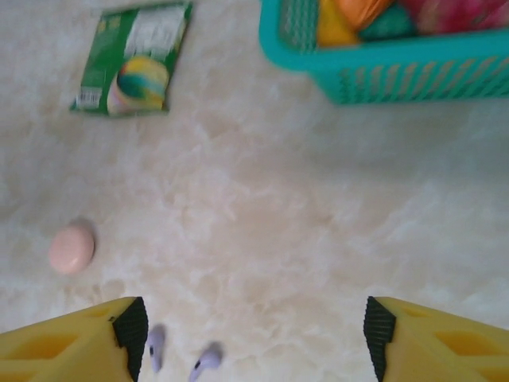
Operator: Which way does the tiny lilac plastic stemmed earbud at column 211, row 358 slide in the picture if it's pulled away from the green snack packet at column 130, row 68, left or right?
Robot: right
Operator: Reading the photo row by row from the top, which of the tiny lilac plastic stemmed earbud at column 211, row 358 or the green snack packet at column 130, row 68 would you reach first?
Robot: the green snack packet
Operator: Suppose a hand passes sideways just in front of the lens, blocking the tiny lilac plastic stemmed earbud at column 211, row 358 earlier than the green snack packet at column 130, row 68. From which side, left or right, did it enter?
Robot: right
